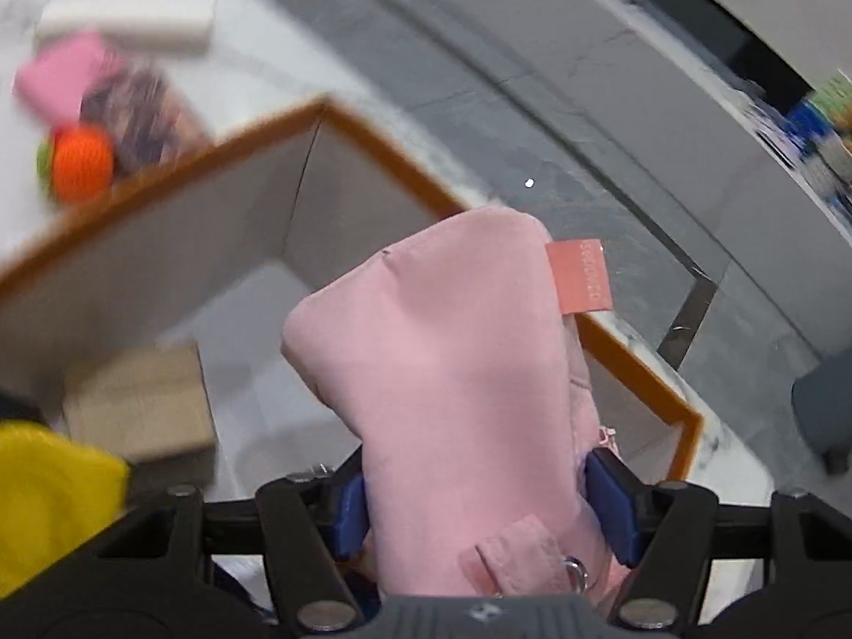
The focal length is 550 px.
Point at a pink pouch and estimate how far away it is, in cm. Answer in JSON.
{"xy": [458, 376], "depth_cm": 11.8}
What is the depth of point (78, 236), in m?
0.135
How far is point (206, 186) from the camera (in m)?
0.182
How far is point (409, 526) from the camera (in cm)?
10.6
